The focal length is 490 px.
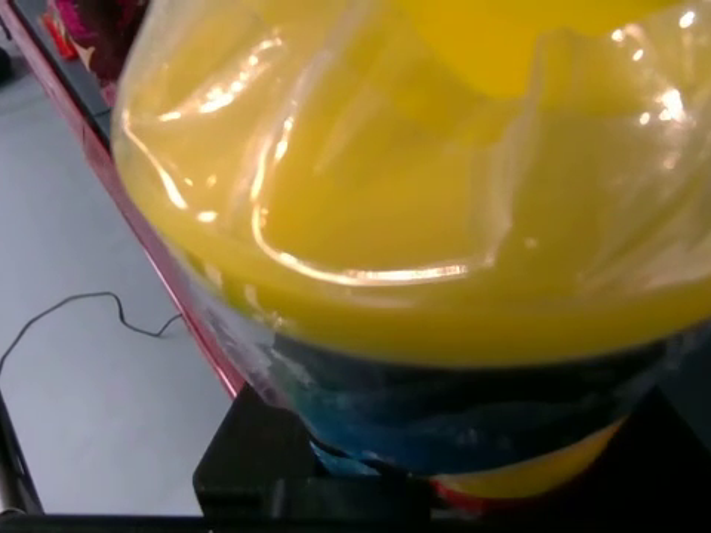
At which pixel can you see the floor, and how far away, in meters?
[54, 222], 1.797 meters

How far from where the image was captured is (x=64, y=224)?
1783mm

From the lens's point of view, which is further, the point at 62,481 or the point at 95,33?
the point at 62,481

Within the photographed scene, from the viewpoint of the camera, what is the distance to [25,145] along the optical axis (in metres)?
2.102

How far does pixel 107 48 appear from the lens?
17.53 inches

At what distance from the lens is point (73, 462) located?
1266 millimetres

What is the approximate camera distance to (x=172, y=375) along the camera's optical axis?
1354mm

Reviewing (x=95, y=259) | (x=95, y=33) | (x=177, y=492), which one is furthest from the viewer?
(x=95, y=259)

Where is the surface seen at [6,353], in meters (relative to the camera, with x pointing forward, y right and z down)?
(1.504, -1.016, 0.254)

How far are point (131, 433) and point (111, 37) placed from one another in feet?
3.632

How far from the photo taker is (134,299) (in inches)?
60.13

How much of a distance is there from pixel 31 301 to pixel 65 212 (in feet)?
1.225

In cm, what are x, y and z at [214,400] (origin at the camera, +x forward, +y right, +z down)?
(128.0, -35.9, 34.5)

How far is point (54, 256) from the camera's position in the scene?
1.699 m

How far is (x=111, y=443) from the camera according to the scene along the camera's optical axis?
127.7 cm

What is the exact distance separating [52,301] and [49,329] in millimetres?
104

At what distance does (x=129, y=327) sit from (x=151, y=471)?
44.1 cm

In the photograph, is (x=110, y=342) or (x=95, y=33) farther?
(x=110, y=342)
